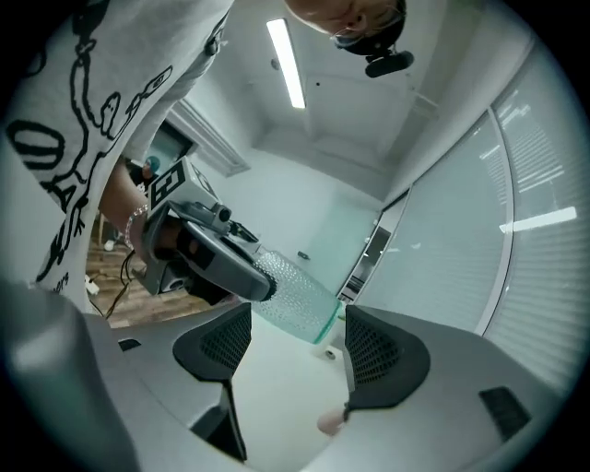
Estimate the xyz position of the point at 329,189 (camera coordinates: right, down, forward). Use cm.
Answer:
(62.0, -85.6, 241.0)

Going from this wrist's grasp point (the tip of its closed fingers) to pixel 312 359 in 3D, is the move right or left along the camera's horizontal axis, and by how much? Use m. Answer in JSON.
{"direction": "right", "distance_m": 0.087}

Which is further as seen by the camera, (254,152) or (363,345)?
(254,152)

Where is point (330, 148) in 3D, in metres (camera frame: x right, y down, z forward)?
(0.719, -1.798, 2.531)

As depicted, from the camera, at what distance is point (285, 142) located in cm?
276.9

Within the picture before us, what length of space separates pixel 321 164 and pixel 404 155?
5.259 ft

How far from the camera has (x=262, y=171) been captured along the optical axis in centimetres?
277.0

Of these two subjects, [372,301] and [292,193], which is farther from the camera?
[292,193]

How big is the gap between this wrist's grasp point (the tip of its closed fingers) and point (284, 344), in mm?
645

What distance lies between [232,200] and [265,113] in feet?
7.129

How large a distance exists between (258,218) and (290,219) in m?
0.647

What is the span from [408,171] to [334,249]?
1.590 meters

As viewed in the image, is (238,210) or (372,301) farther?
(238,210)

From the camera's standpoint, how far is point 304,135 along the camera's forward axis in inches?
106.47

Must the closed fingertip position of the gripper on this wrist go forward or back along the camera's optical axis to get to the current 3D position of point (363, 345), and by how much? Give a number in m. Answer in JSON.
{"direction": "back", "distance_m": 0.045}

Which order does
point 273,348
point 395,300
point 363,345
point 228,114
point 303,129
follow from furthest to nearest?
point 303,129, point 228,114, point 395,300, point 273,348, point 363,345

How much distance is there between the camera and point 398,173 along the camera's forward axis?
1957mm

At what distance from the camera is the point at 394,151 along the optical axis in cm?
203.8

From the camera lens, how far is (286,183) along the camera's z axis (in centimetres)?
260.2

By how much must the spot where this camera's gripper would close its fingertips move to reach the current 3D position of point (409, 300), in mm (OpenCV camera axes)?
(589, 269, 448)

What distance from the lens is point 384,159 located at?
2.266 metres

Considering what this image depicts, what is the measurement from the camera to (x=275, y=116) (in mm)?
2572

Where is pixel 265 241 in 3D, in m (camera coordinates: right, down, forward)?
(-0.560, 0.081, 2.541)

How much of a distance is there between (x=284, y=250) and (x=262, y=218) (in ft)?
2.501

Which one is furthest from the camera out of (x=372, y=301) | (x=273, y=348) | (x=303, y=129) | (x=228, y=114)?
(x=303, y=129)

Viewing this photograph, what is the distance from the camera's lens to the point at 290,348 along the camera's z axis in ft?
1.808

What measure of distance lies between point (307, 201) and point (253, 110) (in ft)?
7.821
